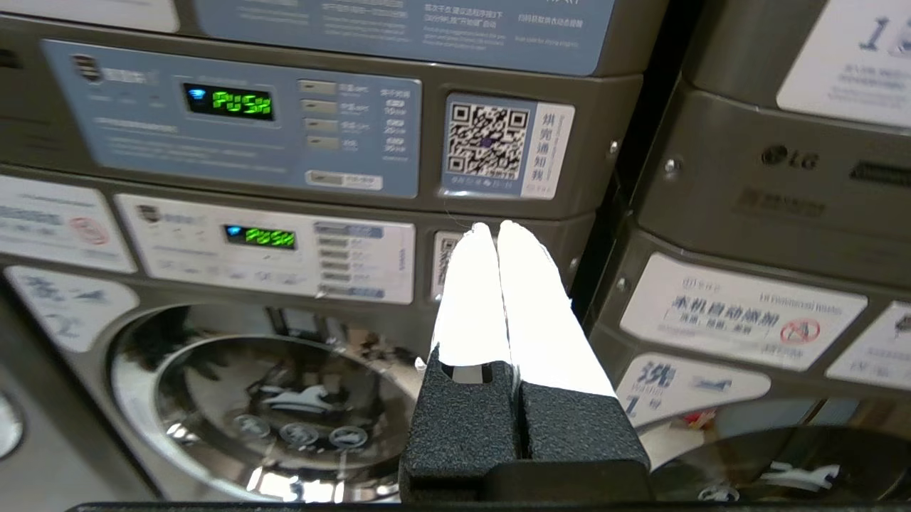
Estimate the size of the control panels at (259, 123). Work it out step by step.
Real span ≈ 29.2 cm
Edges: (67, 102), (419, 141)
Span in the image = √((419 - 67)² + (141 - 102)²) = 354 px
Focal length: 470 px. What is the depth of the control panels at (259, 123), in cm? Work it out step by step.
Distance from the camera = focal length · real span / span in the image = 470 · 29.2 / 354 = 38.8 cm
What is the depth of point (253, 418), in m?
0.713
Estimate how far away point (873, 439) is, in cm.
57.5
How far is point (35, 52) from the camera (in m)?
0.357
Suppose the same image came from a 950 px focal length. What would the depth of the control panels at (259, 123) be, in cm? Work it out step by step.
Distance from the camera = focal length · real span / span in the image = 950 · 29.2 / 354 = 78.4 cm
